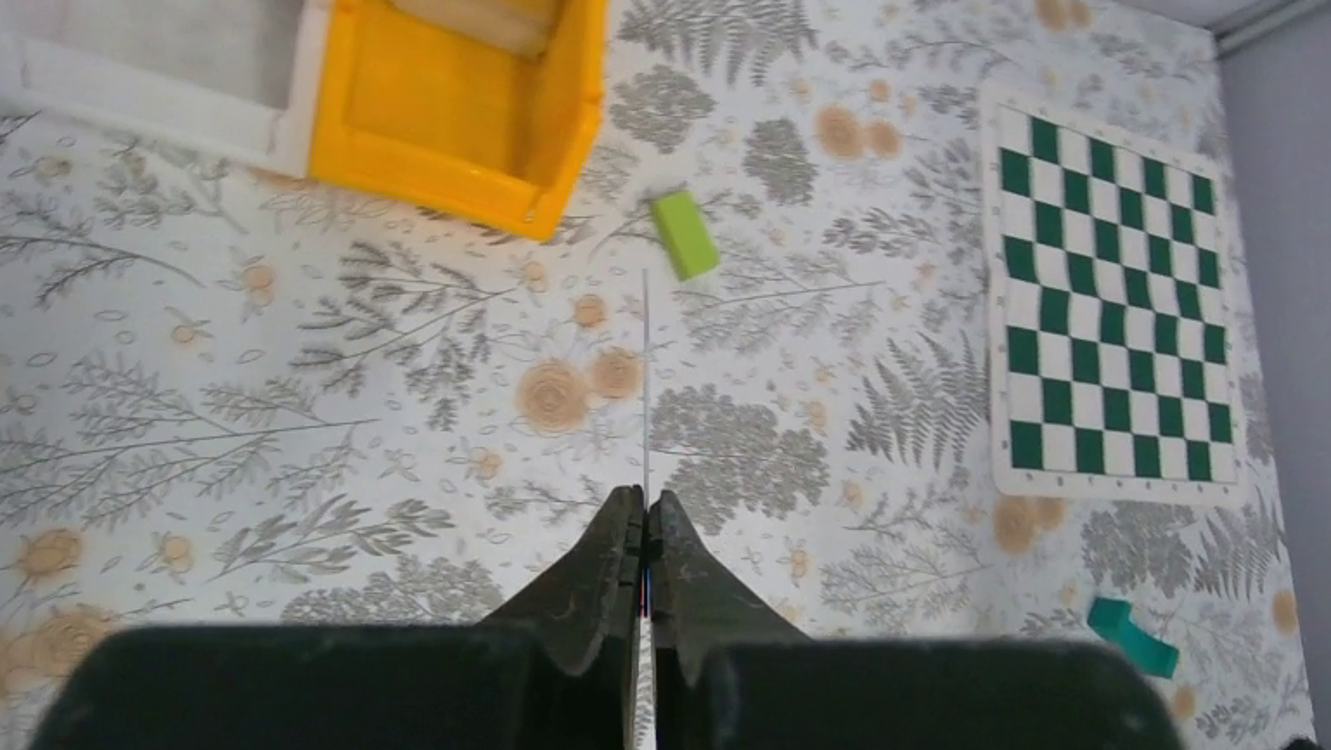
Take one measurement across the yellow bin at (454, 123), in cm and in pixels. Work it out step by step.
True size ~ 12.2 cm
Opposite edges: (323, 76), (599, 116)
Apparent size = sqrt((599 - 323)**2 + (116 - 76)**2) = 279 px
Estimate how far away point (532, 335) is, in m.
0.413
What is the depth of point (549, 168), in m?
0.382
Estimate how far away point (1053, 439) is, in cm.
58.1
